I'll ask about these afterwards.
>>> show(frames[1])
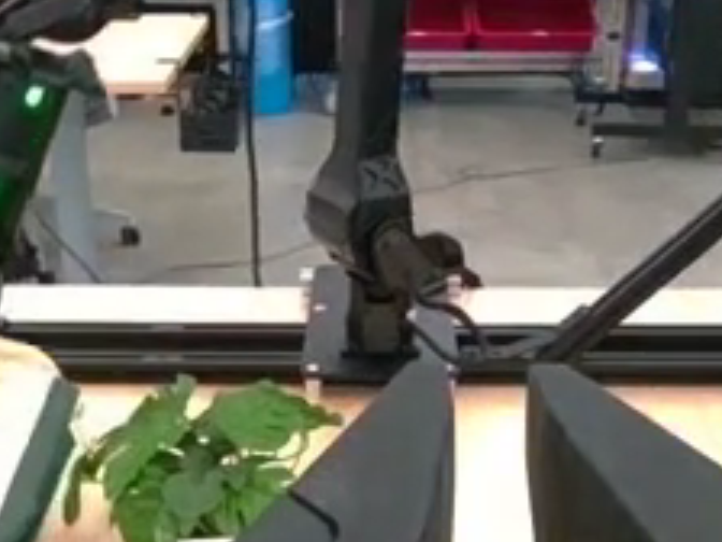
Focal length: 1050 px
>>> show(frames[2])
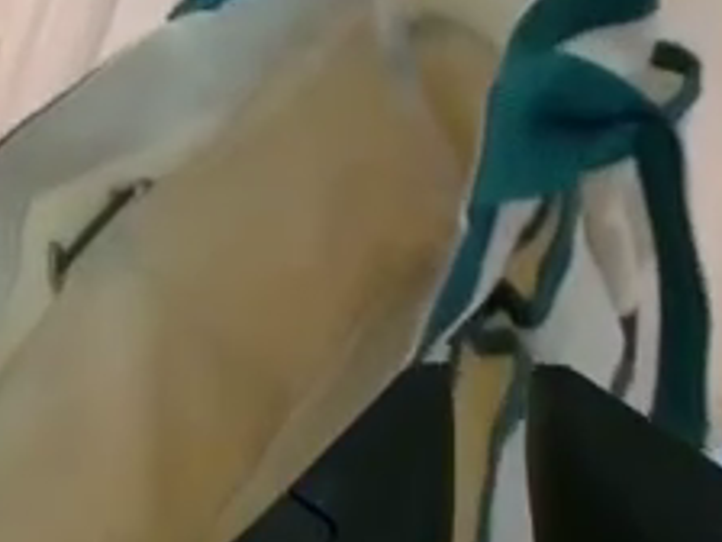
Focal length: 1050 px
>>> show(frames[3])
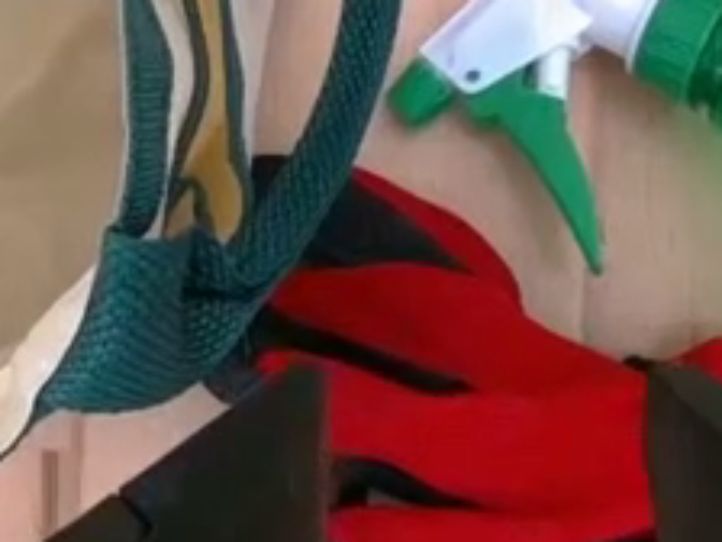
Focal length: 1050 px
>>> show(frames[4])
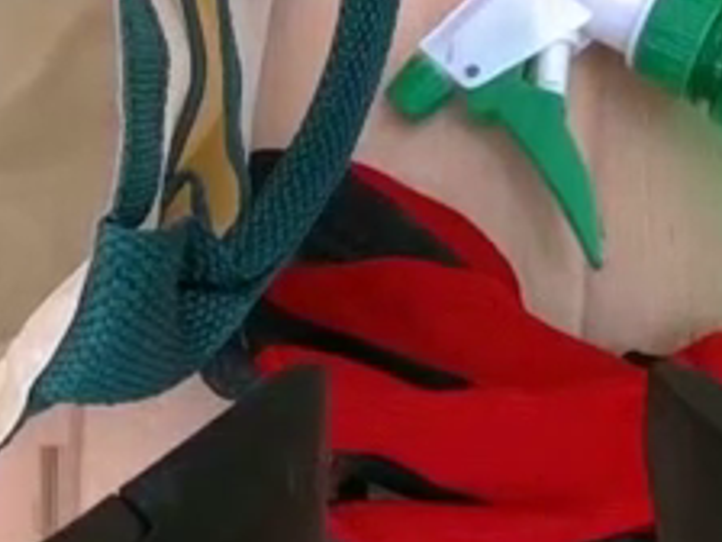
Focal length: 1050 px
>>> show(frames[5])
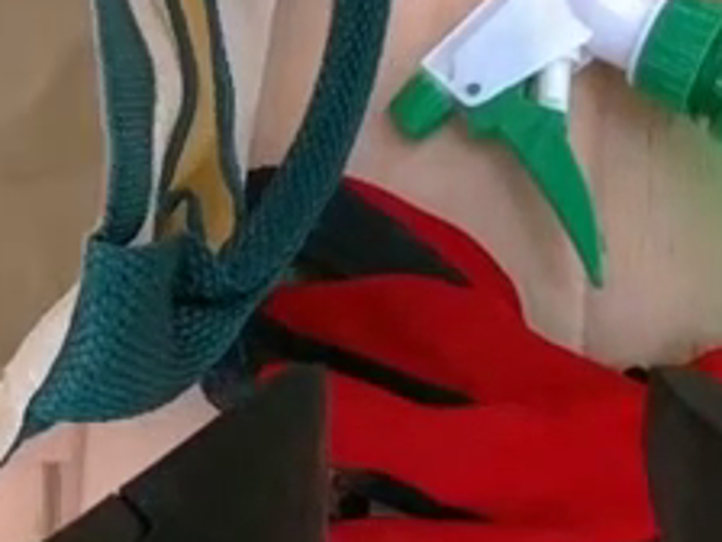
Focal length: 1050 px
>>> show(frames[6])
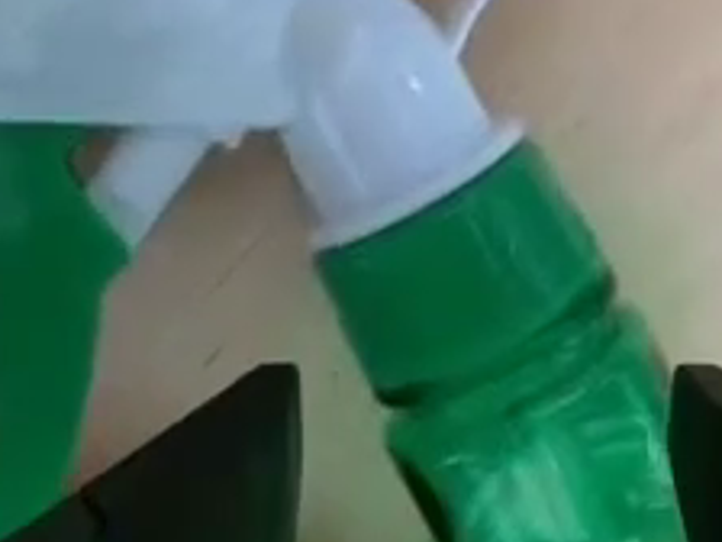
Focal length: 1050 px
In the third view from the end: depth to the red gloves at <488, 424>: 0.2m
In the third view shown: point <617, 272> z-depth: 0.3m
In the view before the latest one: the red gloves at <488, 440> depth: 0.2m
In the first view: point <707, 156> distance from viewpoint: 4.0m
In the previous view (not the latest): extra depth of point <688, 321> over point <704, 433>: 0.2m
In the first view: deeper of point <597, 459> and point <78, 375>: Point <78, 375>
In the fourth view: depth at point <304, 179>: 0.2m
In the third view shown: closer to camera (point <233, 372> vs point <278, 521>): Point <278, 521>
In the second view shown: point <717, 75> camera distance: 0.3m
